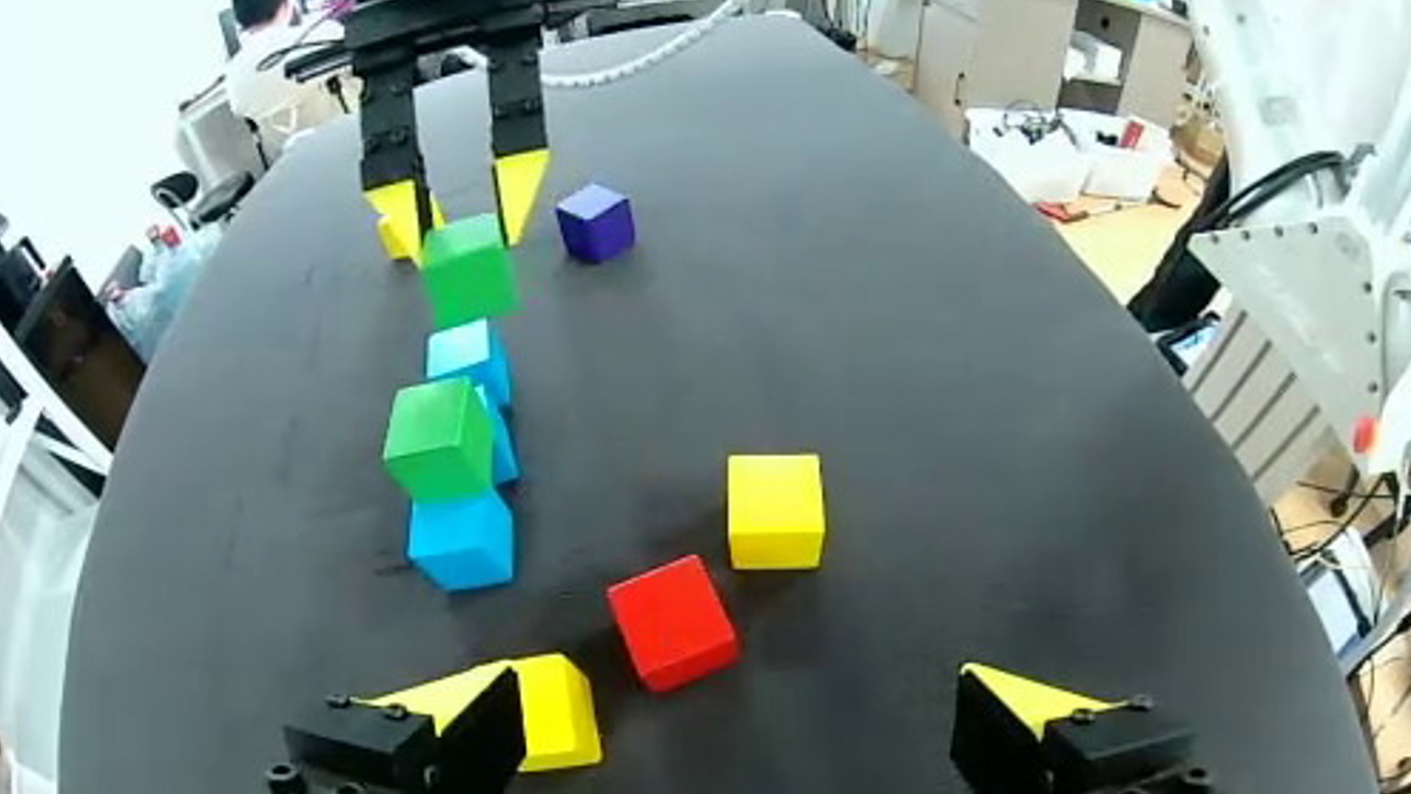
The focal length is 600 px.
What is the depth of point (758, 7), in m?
2.299
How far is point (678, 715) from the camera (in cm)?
18.1
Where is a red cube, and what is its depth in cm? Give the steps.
Pixel: (681, 638)
Endpoints: (628, 643), (720, 606)
Span in the image = √((720 - 628)² + (643 - 606)²) = 99 px
Real span ≈ 3.0 cm
Depth = focal length × real span / span in the image = 600 × 3.0 / 99 = 18.2 cm
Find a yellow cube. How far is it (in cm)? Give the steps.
Pixel: (775, 490)
Endpoints: (776, 456), (776, 567)
Span in the image = 567 - 456 = 111 px
Real span ≈ 3.8 cm
Depth = focal length × real span / span in the image = 600 × 3.8 / 111 = 20.5 cm
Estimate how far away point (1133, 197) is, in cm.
175.5
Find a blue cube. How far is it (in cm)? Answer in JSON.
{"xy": [459, 542], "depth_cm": 18.6}
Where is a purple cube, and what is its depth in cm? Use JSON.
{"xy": [598, 214], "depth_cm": 29.3}
